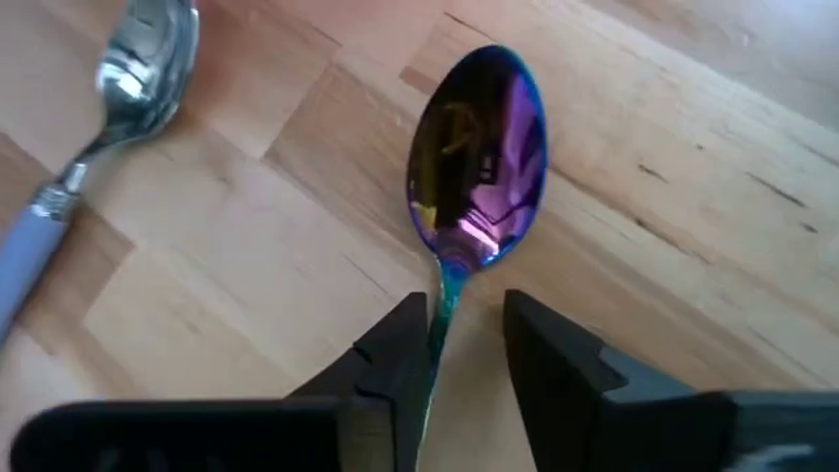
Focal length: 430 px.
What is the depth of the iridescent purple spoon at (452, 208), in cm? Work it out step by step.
Physical span ≈ 3.1 cm
Edges: (408, 204), (534, 218)
Span in the image = √((534 − 408)² + (218 − 204)²) = 127 px
Depth = focal length × physical span ÷ span in the image = 430 × 3.1 ÷ 127 = 10.5 cm
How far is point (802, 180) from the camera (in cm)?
10.7
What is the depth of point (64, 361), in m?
0.136
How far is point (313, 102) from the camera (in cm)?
13.3
